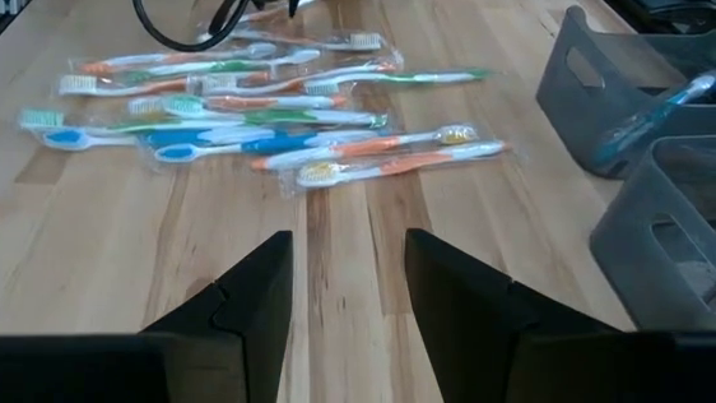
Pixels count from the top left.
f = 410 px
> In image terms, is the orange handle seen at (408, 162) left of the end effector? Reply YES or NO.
NO
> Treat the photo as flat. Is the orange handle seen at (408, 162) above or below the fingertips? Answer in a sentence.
The orange handle seen at (408, 162) appears above the fingertips in the photo.
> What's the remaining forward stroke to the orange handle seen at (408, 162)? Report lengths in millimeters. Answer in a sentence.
That'd be 213 mm.
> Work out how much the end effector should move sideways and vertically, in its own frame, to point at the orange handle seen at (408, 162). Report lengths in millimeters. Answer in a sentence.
You'd move 63 mm right and 51 mm down.
